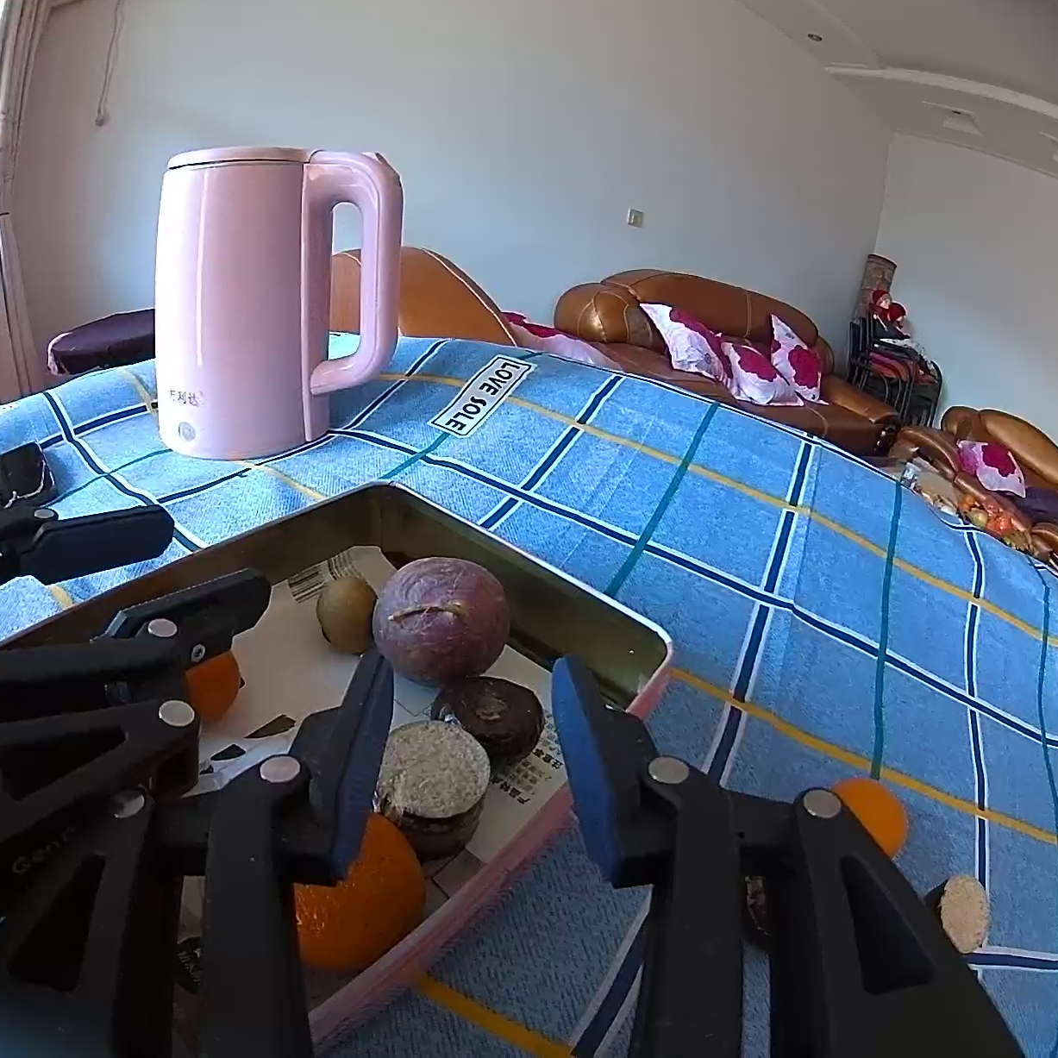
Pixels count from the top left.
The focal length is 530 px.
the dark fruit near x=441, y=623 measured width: 47mm.
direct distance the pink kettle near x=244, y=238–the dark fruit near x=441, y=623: 268mm.
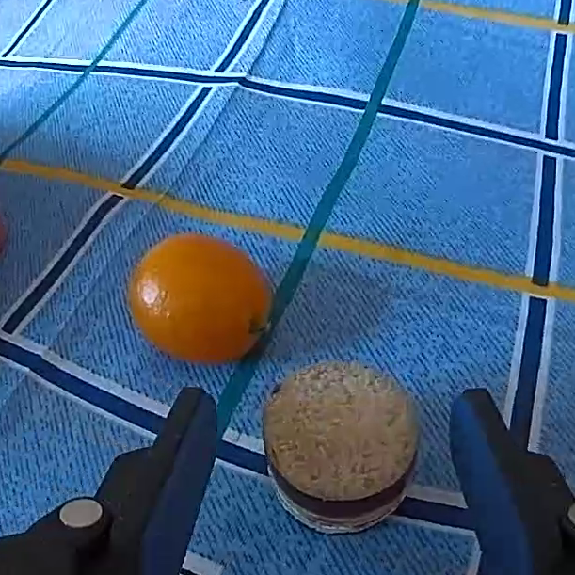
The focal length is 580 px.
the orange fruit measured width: 39mm.
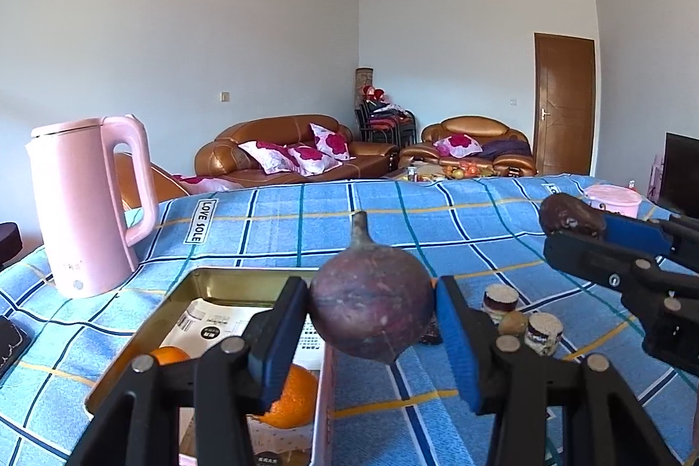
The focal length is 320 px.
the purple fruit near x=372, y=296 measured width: 43mm.
